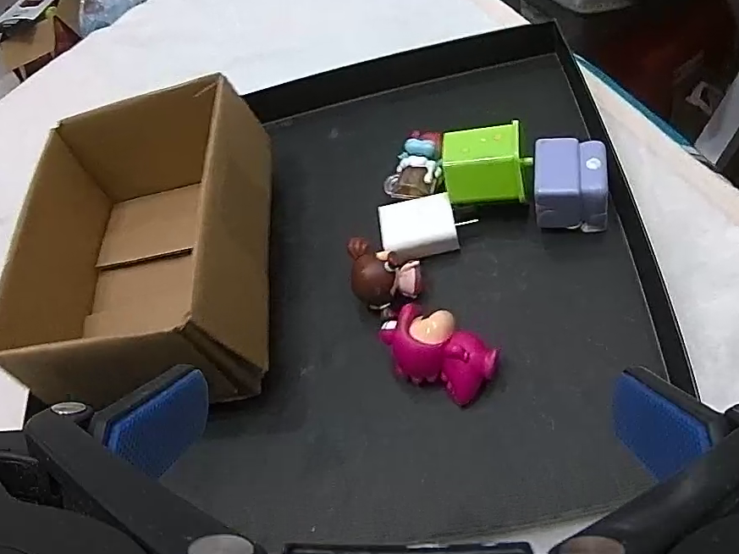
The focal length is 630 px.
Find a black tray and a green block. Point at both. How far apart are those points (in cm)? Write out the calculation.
Black tray: at (341, 451), depth: about 34.1 cm
Green block: at (482, 168), depth: about 38.2 cm
Offset across the image: about 18.3 cm
Depth offset = 38.2 - 34.1 = 4.1 cm
Distance = sqrt(offset across the image^2 + depth offset^2) = sqrt(18.3^2 + 4.1^2) = 18.8 cm
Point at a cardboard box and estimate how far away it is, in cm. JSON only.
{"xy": [135, 272], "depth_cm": 44.1}
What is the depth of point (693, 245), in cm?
35.9
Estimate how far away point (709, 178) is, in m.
0.381
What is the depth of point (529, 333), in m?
0.360
